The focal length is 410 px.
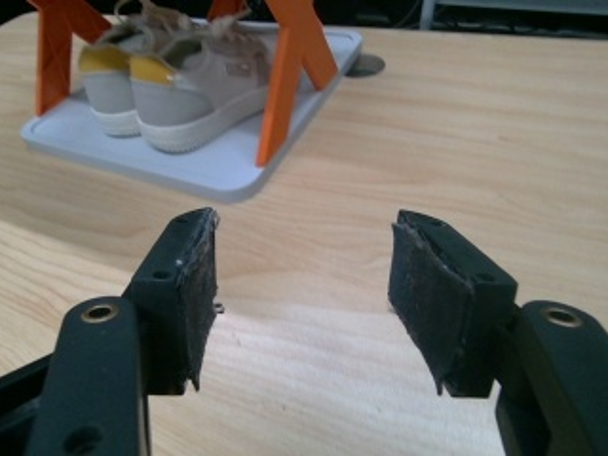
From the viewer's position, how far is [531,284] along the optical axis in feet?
0.74

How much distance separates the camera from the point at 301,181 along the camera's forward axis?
291 mm

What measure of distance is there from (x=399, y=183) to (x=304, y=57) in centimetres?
11.4

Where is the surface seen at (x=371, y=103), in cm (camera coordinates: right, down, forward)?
(5.6, -10.5, 35.2)

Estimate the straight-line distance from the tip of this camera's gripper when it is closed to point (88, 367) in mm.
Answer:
67

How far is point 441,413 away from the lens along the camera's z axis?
18.3 cm

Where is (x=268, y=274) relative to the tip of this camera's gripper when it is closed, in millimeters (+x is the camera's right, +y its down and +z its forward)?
(-20, 20, 125)

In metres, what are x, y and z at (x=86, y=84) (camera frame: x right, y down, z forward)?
(-0.170, -0.112, 0.308)

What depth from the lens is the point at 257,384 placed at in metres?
0.20

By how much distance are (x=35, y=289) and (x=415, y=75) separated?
0.35m

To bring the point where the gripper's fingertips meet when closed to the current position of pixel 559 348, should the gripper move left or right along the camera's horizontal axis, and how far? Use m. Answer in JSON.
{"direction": "right", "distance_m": 0.037}

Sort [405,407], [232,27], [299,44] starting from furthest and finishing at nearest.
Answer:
[232,27] → [299,44] → [405,407]

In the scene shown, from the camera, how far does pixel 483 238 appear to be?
247 millimetres

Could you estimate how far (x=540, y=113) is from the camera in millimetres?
327

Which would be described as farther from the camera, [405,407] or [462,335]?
[405,407]

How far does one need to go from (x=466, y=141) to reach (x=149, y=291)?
0.948 feet

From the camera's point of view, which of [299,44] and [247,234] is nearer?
[247,234]

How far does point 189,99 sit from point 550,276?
244 millimetres

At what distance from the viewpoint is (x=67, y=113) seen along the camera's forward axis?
1.198 feet

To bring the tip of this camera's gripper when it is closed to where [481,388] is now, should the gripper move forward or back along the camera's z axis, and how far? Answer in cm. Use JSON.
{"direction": "back", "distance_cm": 3.4}

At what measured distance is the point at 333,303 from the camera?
8.77 inches

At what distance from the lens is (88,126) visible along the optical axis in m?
0.35

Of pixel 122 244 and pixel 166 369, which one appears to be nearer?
pixel 166 369

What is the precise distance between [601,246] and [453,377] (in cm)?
21.1

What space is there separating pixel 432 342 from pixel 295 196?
0.20m

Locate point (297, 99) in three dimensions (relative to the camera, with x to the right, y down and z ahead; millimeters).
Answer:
(-6, -108, 347)

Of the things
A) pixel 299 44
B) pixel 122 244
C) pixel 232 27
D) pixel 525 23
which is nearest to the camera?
pixel 122 244
